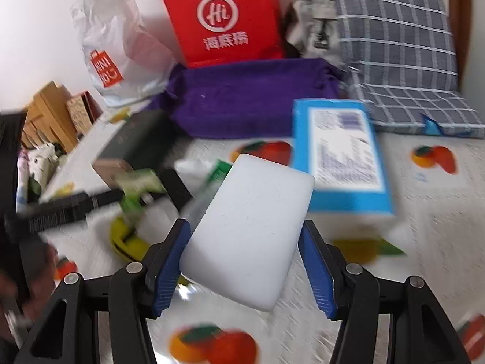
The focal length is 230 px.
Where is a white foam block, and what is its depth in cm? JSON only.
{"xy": [239, 252], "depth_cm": 10.0}
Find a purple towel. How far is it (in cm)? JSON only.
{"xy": [243, 99], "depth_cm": 40.0}
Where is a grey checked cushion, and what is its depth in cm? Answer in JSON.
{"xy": [395, 35], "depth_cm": 28.8}
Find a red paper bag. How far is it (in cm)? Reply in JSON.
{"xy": [222, 5], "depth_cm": 36.9}
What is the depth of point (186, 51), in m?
0.466
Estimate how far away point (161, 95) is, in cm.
40.7
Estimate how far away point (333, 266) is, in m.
0.074
